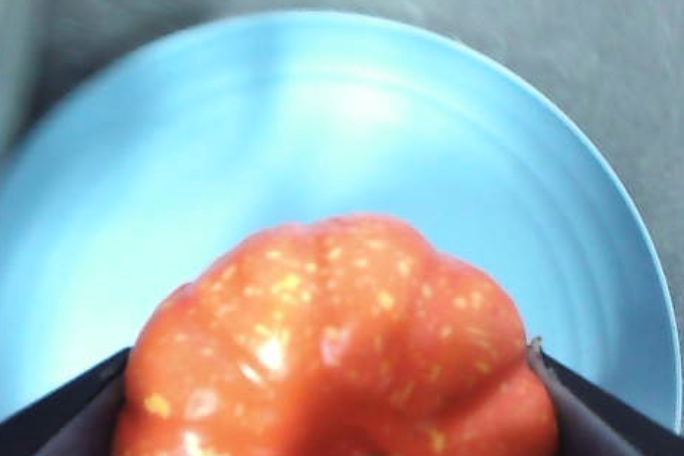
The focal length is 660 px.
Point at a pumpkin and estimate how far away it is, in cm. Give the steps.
Location: (334, 402)
Endpoints: (128, 403), (549, 403)
Apparent size = 549 - 128 = 421 px
Real size ≈ 6.6 cm
Depth = focal length × real size / apparent size = 660 × 6.6 / 421 = 10.3 cm
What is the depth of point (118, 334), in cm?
19.8
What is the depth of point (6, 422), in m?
0.10
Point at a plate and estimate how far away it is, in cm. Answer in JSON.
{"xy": [290, 137], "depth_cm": 21.7}
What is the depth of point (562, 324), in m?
0.21
